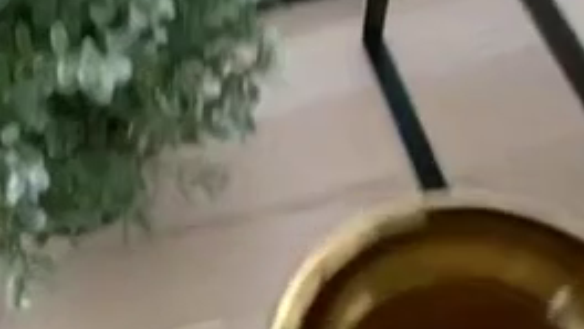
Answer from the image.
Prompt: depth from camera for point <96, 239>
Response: about 33.5 cm

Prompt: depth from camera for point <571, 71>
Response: about 20.2 cm

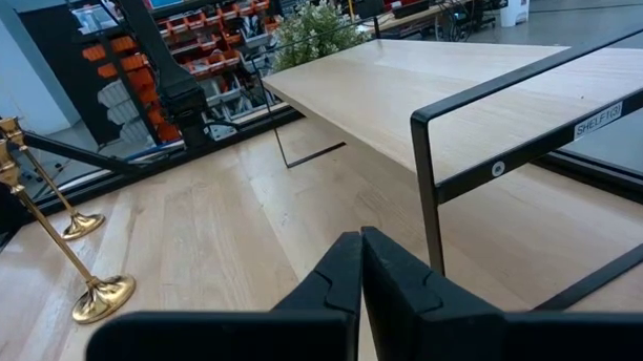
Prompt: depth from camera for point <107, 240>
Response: about 50.2 cm

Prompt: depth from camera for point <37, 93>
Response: about 328.7 cm

